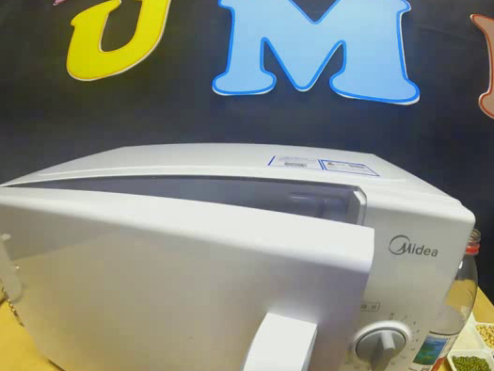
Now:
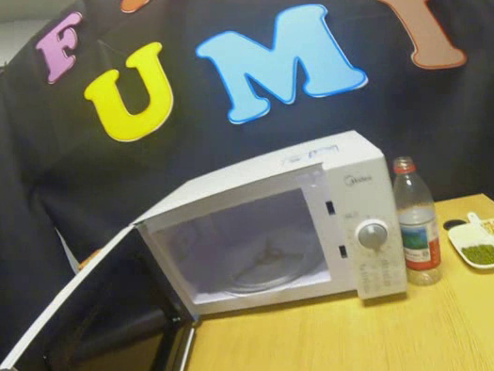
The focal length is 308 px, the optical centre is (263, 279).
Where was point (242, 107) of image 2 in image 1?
[237, 76]
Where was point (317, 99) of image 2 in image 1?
[341, 98]
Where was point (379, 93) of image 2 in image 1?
[421, 122]
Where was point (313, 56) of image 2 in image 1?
[364, 47]
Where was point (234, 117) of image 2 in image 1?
[221, 85]
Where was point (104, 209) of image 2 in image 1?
[22, 157]
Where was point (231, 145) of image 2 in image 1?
[199, 118]
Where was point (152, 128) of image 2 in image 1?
[115, 71]
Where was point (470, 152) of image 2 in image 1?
[487, 227]
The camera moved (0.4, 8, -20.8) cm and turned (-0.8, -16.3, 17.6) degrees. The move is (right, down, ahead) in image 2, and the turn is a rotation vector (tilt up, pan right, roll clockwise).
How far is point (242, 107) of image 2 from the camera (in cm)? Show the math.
Same point in image 1: (237, 76)
Lens distortion: too large to triangulate
Estimated depth ≈ 64.8 cm
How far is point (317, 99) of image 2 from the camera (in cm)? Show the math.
Same point in image 1: (341, 98)
Lens distortion: too large to triangulate
Estimated depth ≈ 58.7 cm
